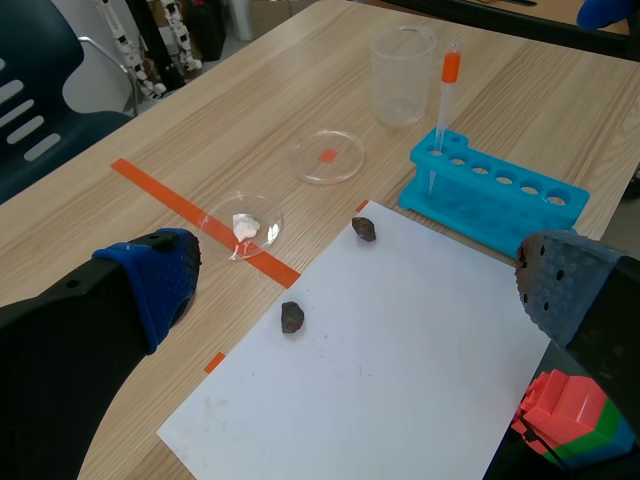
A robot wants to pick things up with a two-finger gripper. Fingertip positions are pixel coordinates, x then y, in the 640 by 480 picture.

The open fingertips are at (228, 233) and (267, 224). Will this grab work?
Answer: Yes

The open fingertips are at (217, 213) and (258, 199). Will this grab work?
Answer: No

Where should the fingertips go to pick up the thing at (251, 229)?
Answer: [[225, 237], [268, 221]]

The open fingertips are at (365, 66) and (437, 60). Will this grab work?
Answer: Yes

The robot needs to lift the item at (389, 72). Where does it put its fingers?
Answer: [[363, 65], [440, 63]]

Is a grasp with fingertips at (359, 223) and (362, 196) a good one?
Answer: No

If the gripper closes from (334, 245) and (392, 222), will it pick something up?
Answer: Yes

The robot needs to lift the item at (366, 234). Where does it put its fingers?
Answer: [[351, 252], [375, 216]]

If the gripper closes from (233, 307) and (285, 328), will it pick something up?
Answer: No

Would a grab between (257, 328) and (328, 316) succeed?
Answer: Yes

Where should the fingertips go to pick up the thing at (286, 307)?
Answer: [[271, 321], [315, 318]]

